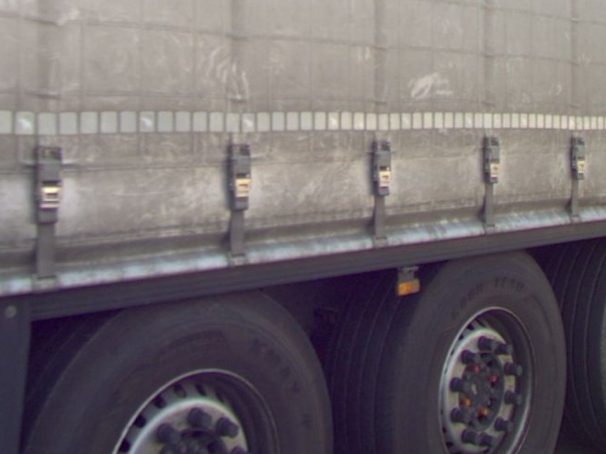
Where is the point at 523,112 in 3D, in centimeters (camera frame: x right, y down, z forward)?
(76, -38, 318)

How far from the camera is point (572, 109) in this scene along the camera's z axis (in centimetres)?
340

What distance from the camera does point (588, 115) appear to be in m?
3.48

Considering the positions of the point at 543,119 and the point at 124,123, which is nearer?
the point at 124,123

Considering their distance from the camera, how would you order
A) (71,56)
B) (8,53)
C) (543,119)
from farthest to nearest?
(543,119) → (71,56) → (8,53)

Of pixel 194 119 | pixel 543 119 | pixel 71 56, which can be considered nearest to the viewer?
pixel 71 56

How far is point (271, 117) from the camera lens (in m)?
2.41

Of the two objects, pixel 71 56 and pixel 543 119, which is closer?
pixel 71 56

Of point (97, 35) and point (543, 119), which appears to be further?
point (543, 119)

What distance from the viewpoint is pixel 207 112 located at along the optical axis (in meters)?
2.28

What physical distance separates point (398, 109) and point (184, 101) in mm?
785

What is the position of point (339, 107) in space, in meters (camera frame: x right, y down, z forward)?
(0.10, -0.32, 2.55)

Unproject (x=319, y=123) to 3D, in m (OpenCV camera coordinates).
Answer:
(0.04, -0.28, 2.53)

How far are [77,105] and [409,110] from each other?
3.61 ft

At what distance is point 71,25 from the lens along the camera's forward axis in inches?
79.9

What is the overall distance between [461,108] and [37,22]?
4.74 feet

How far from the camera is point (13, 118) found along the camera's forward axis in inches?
75.7

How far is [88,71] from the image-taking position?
81.7 inches

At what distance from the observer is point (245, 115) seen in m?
2.34

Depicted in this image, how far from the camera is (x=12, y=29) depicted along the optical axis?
193cm

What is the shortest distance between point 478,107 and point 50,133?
1.52 m

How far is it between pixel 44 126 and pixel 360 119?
957 mm

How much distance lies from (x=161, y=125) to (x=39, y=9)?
430 millimetres
